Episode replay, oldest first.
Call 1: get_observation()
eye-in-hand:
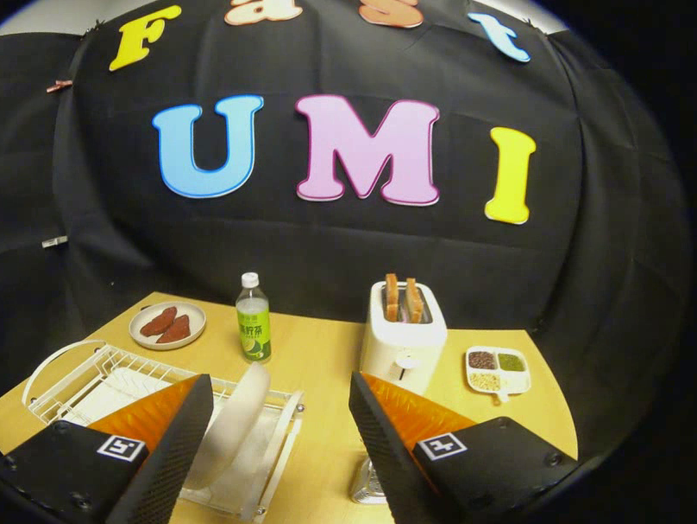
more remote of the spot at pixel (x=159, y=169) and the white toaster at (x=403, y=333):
the spot at pixel (x=159, y=169)
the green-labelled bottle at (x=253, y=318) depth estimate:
46.3 centimeters
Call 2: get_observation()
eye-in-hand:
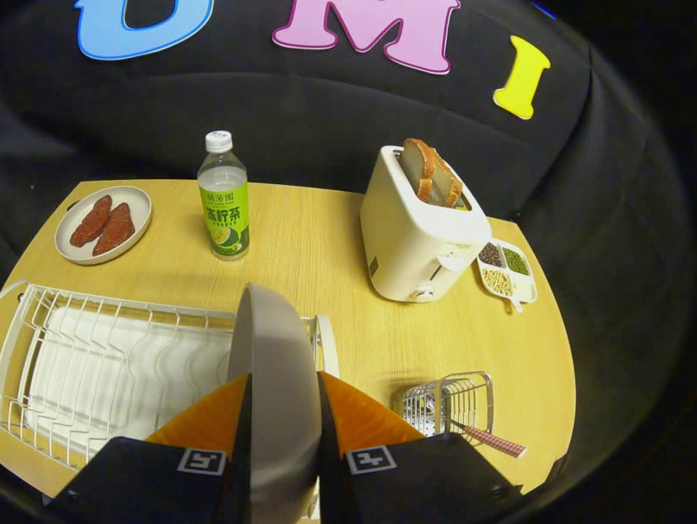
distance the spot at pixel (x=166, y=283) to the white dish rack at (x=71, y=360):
19.3 centimeters
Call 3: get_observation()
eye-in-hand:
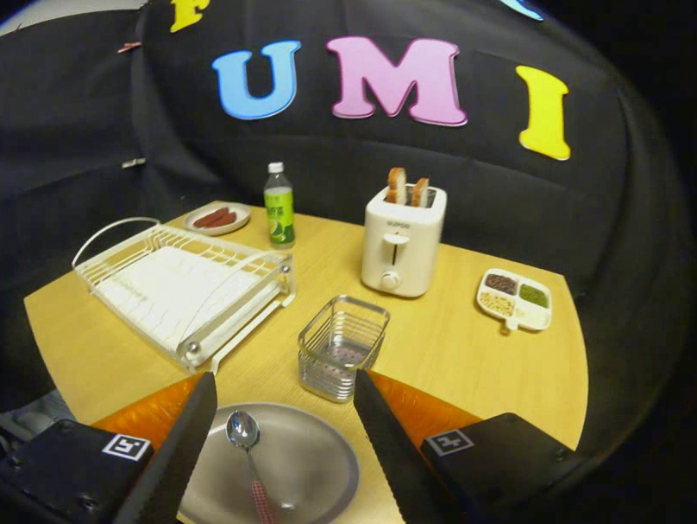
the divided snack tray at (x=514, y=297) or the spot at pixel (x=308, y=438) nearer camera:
the spot at pixel (x=308, y=438)
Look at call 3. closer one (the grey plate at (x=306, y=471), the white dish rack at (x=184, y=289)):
the grey plate
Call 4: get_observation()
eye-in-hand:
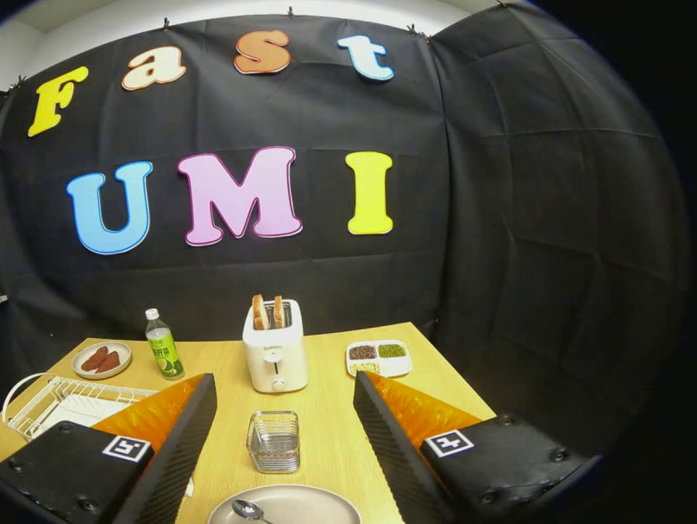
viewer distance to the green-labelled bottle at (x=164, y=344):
50.8 centimeters
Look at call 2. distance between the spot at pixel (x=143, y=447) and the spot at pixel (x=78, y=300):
37.2 centimeters
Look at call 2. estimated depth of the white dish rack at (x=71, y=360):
20.5 centimeters
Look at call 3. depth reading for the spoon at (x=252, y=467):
20.1 centimeters
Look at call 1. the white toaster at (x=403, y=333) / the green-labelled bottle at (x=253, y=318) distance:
25.5 centimeters
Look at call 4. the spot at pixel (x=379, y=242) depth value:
92.4 centimeters
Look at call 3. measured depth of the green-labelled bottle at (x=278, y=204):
55.7 centimeters
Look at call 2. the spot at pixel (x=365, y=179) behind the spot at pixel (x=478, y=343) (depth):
22.2 centimeters
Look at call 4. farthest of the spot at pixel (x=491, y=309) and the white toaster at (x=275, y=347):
the spot at pixel (x=491, y=309)
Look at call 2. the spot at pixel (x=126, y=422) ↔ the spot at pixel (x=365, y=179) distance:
67.2 centimeters
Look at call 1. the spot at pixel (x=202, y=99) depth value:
53.7 centimeters
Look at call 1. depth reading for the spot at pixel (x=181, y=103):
53.3 centimeters
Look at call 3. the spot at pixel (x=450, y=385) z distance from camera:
32.0 centimeters
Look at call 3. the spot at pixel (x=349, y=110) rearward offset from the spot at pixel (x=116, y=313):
26.9 centimeters
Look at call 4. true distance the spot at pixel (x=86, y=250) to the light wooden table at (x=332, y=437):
91.5 centimeters
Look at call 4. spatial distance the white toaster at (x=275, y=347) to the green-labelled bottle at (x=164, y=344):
27.1 centimeters
